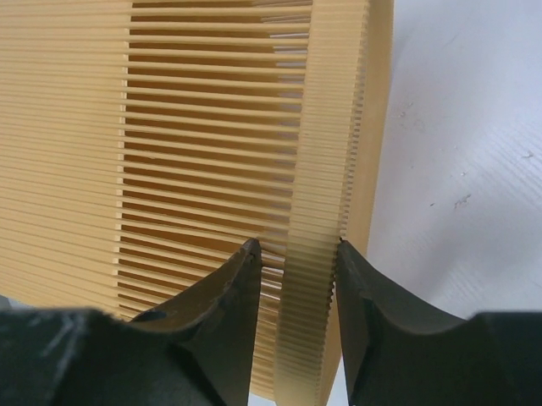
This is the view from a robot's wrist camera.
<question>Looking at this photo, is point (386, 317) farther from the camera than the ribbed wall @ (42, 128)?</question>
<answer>Nope</answer>
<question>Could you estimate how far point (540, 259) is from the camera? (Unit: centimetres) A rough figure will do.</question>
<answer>27 centimetres</answer>
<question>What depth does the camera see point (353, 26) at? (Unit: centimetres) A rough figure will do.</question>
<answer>13 centimetres</answer>
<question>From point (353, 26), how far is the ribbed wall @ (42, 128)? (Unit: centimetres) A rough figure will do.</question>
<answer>16 centimetres</answer>
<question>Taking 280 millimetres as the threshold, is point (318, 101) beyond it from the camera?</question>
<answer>Nope</answer>
